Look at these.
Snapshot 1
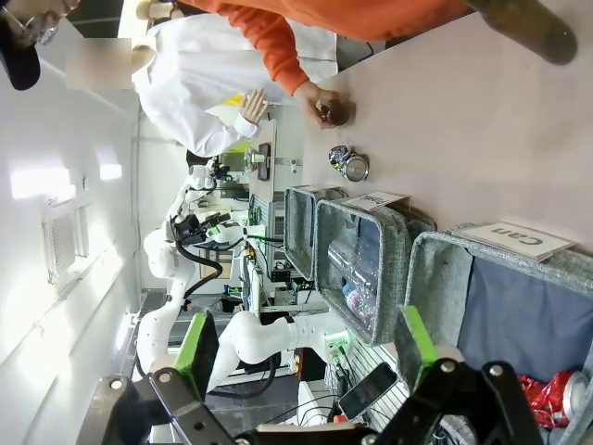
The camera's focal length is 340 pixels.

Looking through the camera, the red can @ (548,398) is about 9.1 inches away.
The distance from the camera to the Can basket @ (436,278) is 17.2 inches.
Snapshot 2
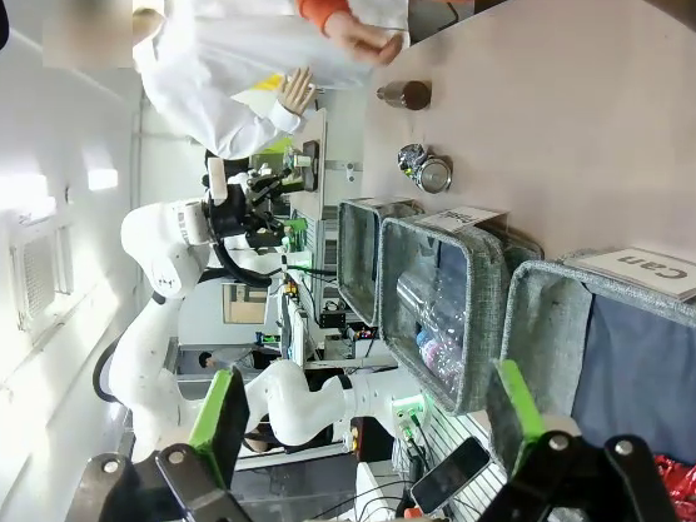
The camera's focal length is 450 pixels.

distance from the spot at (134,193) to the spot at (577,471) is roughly 222.5 inches
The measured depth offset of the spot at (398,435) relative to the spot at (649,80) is 30.7 inches.
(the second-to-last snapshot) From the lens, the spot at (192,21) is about 37.9 inches away.
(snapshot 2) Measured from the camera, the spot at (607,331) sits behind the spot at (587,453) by 11.3 inches.
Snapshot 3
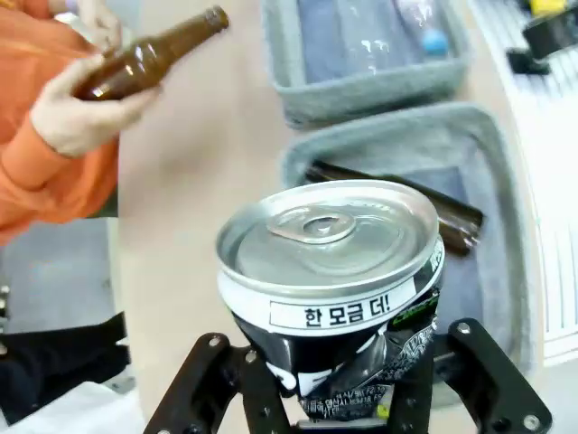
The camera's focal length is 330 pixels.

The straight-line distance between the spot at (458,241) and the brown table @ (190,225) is 13.7 inches.
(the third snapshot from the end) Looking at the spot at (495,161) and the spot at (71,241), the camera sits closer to the spot at (495,161).
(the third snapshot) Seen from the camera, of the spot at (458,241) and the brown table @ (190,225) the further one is the brown table @ (190,225).
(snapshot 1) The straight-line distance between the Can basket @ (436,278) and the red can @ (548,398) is 9.2 inches.
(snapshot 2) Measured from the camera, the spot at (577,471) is 3.5 inches away.
